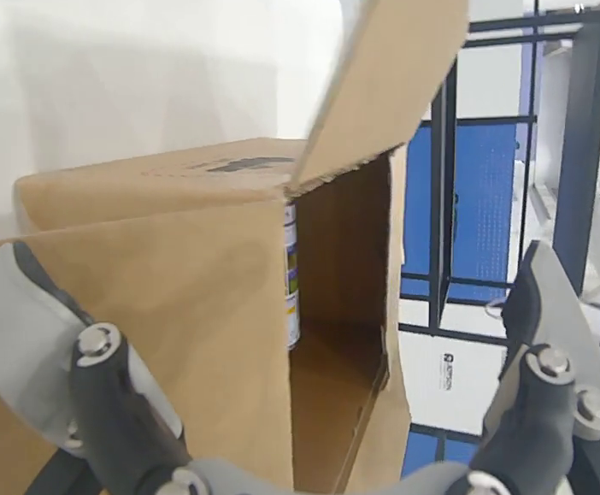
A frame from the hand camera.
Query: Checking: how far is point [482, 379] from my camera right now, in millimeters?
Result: Estimated at 3150 millimeters.
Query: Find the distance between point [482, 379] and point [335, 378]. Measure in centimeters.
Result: I get 318.9 centimeters.
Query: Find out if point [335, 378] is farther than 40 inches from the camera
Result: no
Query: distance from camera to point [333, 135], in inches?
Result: It's 6.4 inches away.
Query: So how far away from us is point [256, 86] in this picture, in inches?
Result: It's about 17.4 inches away.
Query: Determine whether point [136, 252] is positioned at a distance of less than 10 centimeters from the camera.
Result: no
